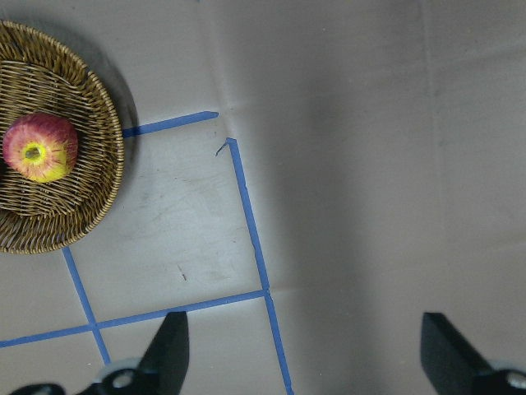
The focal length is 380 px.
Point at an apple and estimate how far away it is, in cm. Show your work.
Position in the image: (41, 141)
Edges: (40, 112), (40, 182)
Span in pixels = 182 - 112 = 70 px
Actual span ~ 7.1 cm
Depth = focal length * actual span / span in pixels = 380 * 7.1 / 70 = 38.5 cm
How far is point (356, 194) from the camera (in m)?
0.465
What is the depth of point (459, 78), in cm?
43.4
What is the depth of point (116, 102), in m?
0.435
